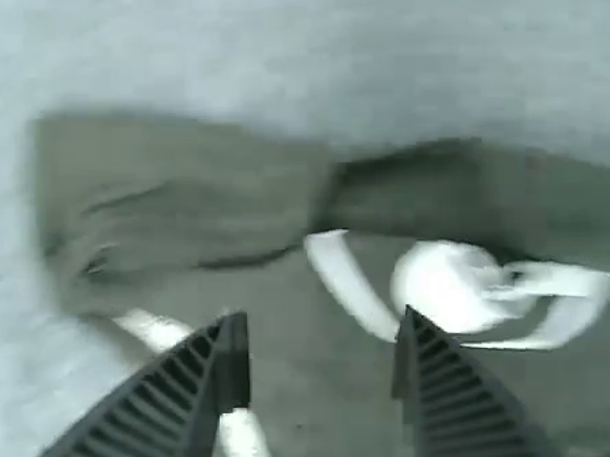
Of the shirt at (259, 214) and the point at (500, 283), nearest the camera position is the point at (500, 283).
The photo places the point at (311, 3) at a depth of 11.1 inches.
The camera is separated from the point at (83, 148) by 11.0 inches.
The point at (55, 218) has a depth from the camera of 10.9 inches.
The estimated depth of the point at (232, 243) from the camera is 10.7 inches.
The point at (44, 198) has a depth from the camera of 10.9 inches.
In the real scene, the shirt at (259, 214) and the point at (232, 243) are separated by 0.7 inches, point to point.
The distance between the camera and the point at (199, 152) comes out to 10.9 inches.
